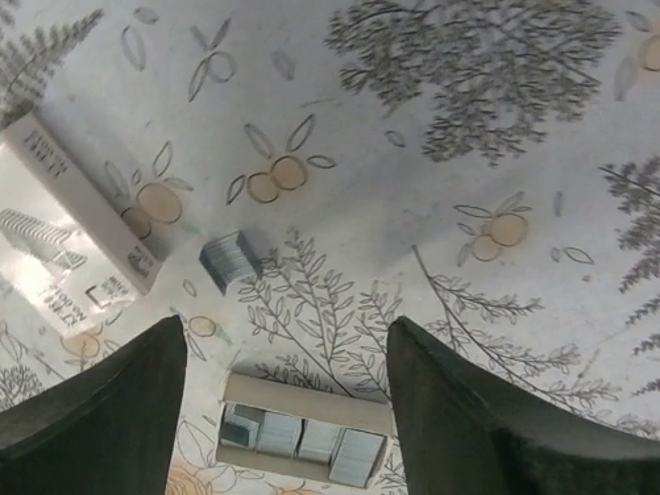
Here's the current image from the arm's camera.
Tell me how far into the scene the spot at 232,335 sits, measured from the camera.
177 millimetres.
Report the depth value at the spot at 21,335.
177 millimetres.
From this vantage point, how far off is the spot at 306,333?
176 millimetres.
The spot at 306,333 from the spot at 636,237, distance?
96 millimetres.
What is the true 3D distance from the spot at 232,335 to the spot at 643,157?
123 millimetres.
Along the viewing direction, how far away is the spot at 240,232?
158 millimetres.
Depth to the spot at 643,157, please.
147 millimetres.
